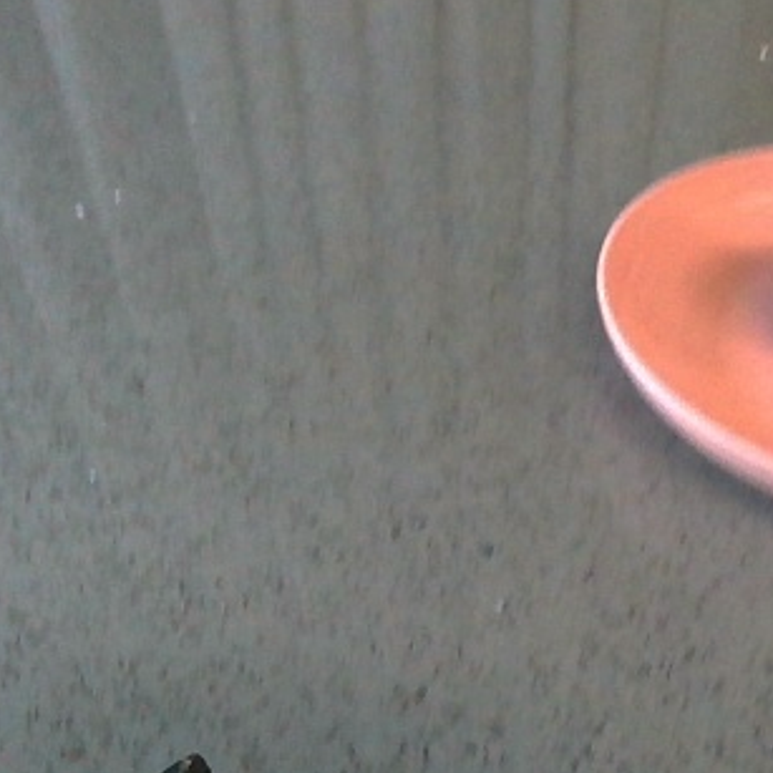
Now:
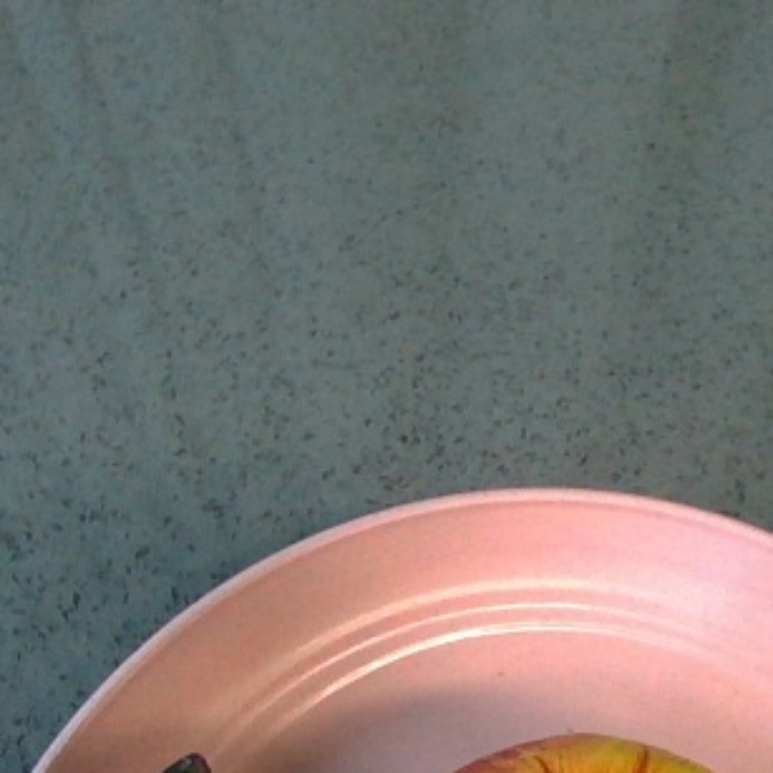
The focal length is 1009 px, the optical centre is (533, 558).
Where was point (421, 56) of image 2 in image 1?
out of view
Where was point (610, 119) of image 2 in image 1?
out of view
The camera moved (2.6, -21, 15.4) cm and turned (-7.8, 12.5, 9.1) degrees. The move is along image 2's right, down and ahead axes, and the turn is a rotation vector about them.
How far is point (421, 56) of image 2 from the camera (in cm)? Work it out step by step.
Match in image 1: out of view, so can't triangulate
Estimated depth ≈ 36.2 cm
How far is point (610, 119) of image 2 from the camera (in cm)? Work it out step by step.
Match in image 1: out of view, so can't triangulate
Estimated depth ≈ 35.0 cm
